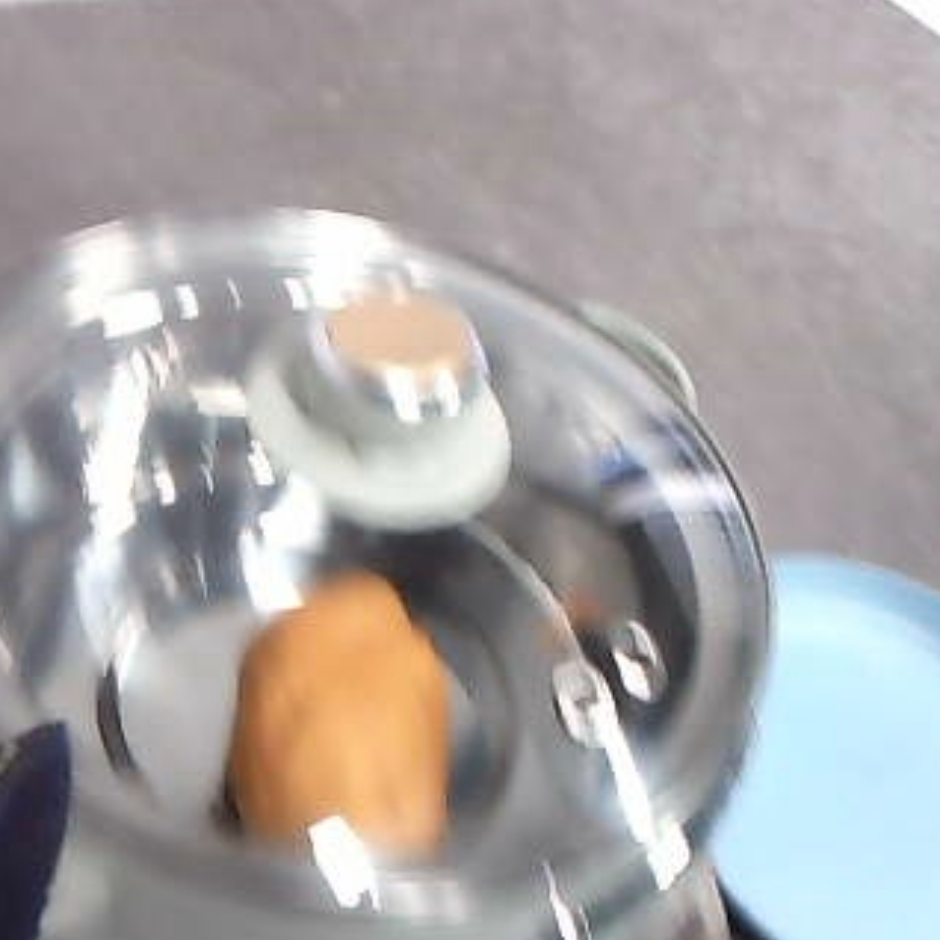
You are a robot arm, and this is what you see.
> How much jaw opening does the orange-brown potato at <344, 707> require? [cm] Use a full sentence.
Side to side, the width of the orange-brown potato at <344, 707> is about 6.0 centimetres.
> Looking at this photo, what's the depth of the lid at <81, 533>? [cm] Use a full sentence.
The lid at <81, 533> has a depth from the camera of 39.3 centimetres.
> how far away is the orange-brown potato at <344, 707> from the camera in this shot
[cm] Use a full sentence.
The orange-brown potato at <344, 707> appears at a camera distance of 37.1 centimetres.
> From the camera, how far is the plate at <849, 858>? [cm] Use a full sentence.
The range from the camera to the plate at <849, 858> is 49.5 centimetres.
